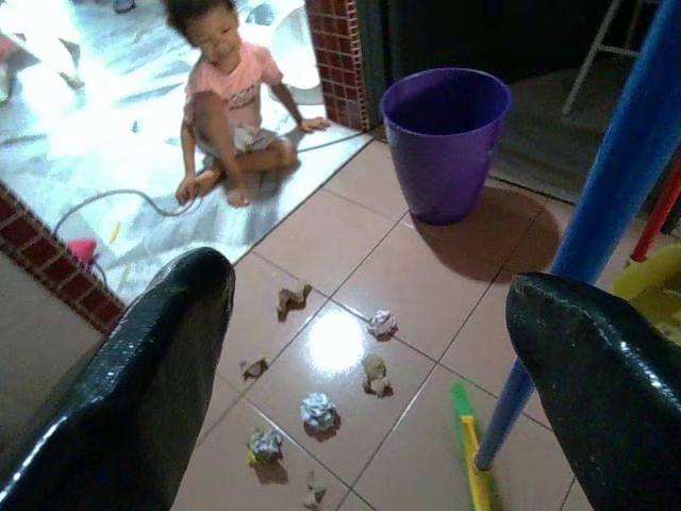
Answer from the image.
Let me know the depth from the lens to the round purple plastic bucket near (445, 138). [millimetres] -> 829
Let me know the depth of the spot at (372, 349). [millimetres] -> 881
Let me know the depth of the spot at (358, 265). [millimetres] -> 1015
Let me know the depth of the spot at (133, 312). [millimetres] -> 71
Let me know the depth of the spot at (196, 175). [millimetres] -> 1234
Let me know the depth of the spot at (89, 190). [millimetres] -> 1301
